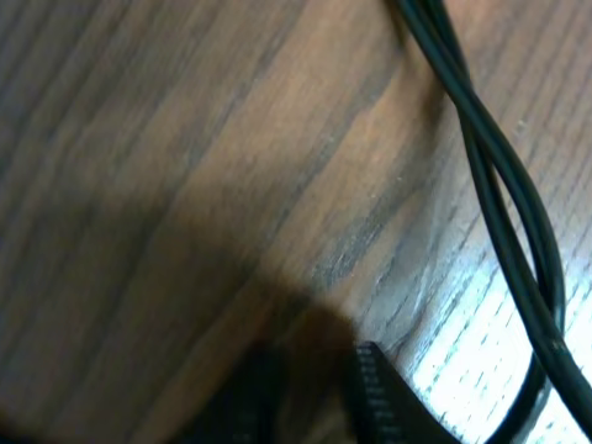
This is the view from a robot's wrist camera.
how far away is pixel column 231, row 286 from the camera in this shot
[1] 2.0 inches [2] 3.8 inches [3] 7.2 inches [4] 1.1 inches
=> [2] 3.8 inches
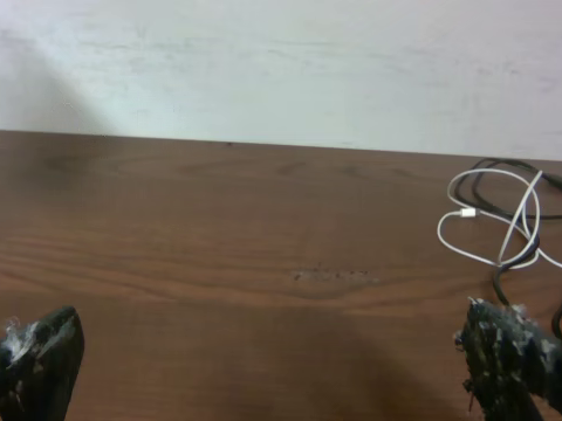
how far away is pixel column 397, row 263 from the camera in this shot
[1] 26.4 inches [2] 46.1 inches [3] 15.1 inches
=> [3] 15.1 inches
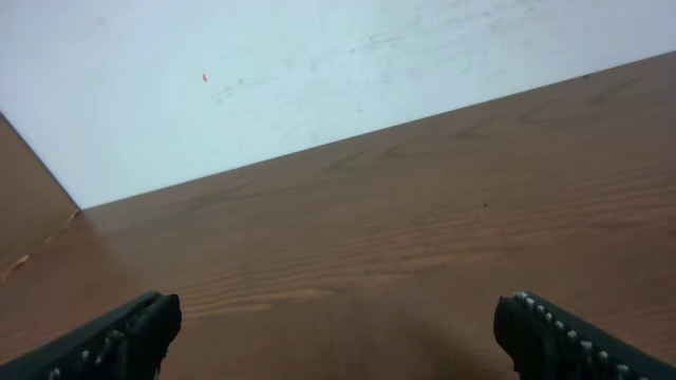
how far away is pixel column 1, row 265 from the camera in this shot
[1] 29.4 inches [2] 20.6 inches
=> [2] 20.6 inches
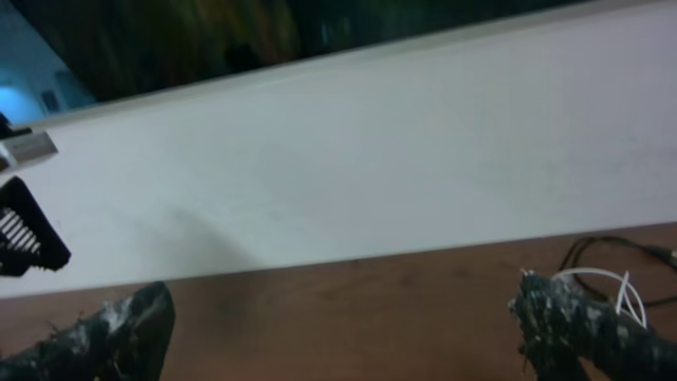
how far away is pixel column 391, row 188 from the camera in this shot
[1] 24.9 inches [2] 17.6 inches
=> [1] 24.9 inches
